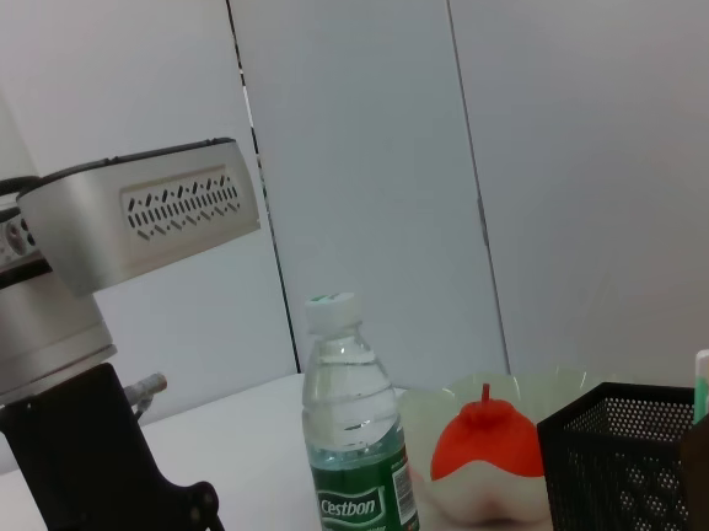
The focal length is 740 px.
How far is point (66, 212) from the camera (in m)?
0.29
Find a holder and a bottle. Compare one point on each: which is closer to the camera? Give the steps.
Holder: pixel (629, 464), depth ≈ 33.8 cm
Bottle: pixel (353, 432), depth ≈ 43.5 cm
Compare the depths: 33.8 < 43.5
Closer to the camera: holder
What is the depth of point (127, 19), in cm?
91.3
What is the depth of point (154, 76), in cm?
93.1
